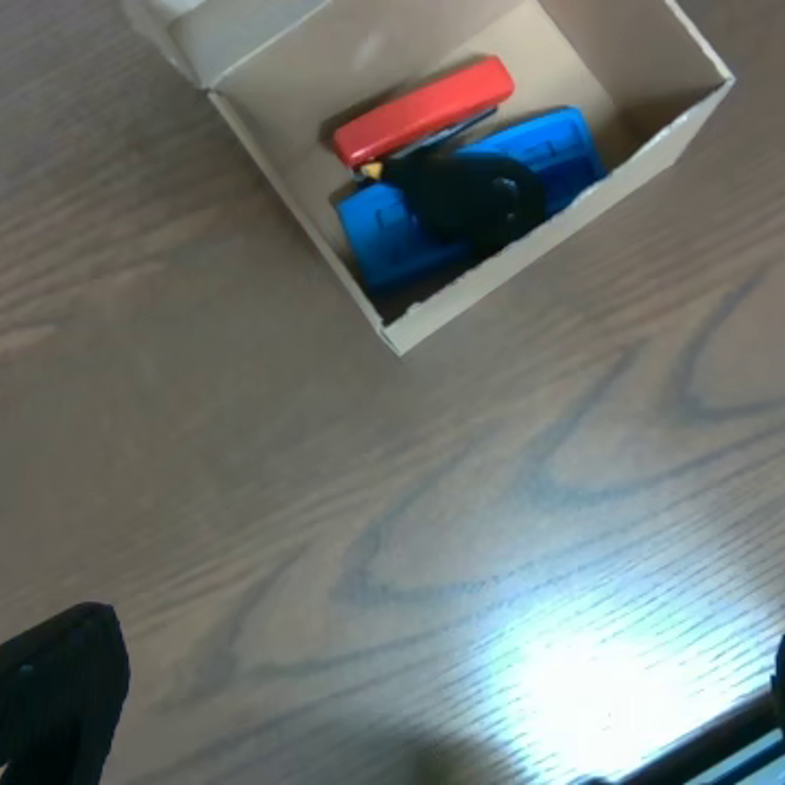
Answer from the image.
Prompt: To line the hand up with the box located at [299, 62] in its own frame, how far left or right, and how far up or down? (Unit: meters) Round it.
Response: Shift 0.07 m left and 0.07 m up.

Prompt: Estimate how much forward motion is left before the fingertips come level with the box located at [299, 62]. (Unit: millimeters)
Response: 306 mm in the pointing direction.

